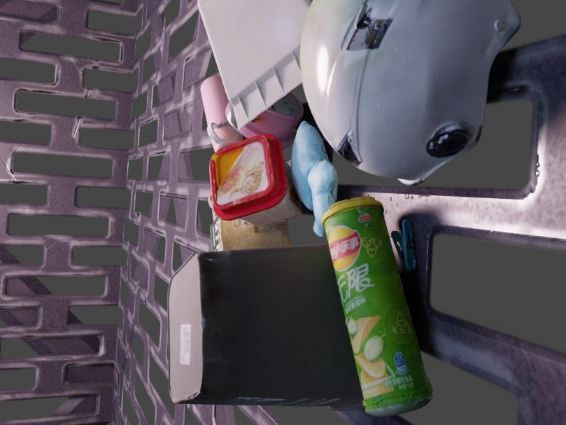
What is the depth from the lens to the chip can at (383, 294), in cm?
67.6
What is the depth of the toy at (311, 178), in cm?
88.6
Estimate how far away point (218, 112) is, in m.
1.25
